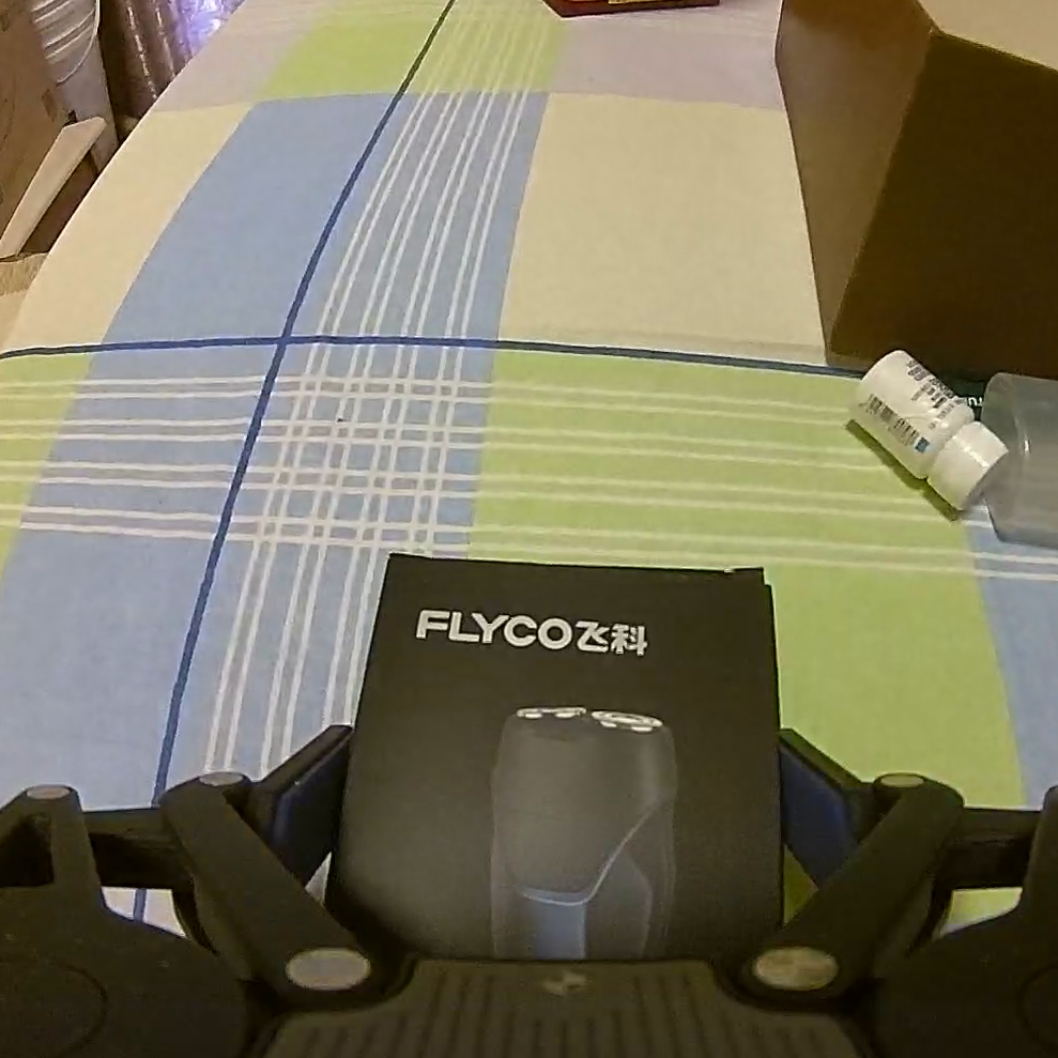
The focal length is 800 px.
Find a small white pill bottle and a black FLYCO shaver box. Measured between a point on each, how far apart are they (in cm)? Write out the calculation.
Small white pill bottle: at (928, 426), depth ~ 21.5 cm
Black FLYCO shaver box: at (569, 731), depth ~ 11.6 cm
Gap across the image ~ 12.3 cm
Depth gap = 21.5 - 11.6 = 9.9 cm
Total distance = sqrt(gap across the image**2 + depth gap**2) = sqrt(12.3**2 + 9.9**2) = 15.8 cm
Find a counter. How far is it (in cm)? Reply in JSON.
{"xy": [378, 290], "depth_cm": 26.4}
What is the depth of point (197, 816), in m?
0.086
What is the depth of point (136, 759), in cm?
17.8
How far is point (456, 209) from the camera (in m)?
0.289
